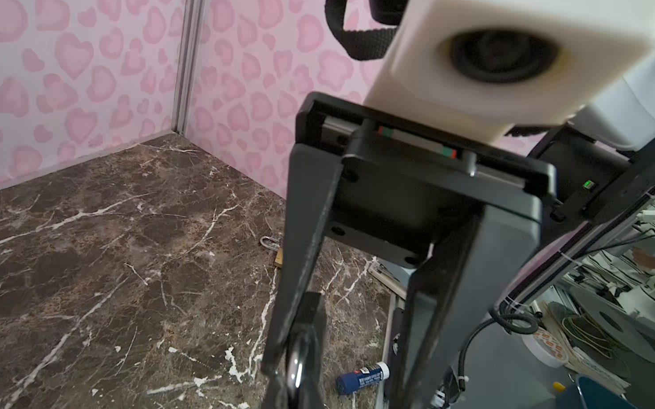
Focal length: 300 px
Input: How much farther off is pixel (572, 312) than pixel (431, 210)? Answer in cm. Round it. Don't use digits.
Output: seventy-seven centimetres
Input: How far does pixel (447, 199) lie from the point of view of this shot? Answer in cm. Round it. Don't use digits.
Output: twelve centimetres
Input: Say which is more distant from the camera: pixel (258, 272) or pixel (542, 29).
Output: pixel (258, 272)
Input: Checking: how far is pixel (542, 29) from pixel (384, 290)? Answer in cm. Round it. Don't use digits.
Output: sixty-seven centimetres
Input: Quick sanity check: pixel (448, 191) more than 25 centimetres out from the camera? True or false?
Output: false
